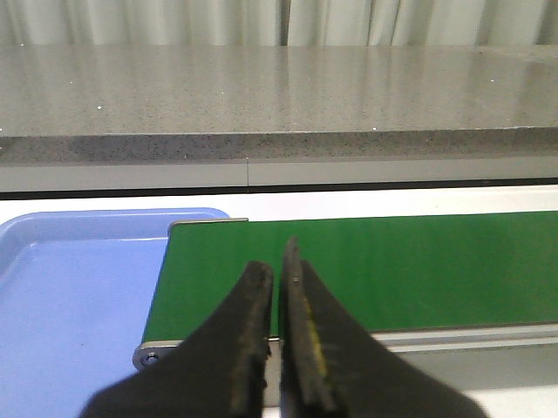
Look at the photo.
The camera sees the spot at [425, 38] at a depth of 1141mm.
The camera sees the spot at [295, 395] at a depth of 78mm.
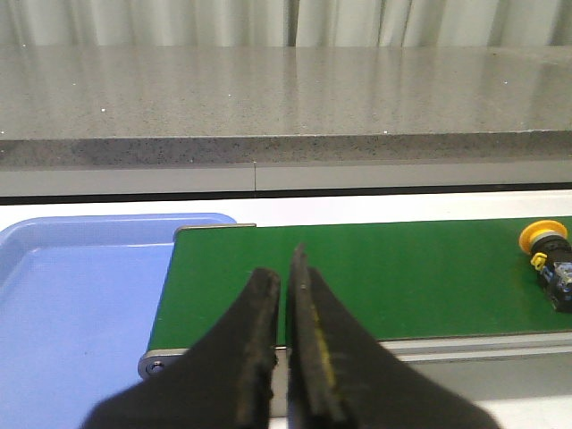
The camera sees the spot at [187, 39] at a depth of 1100mm.
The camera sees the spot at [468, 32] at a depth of 1109mm.
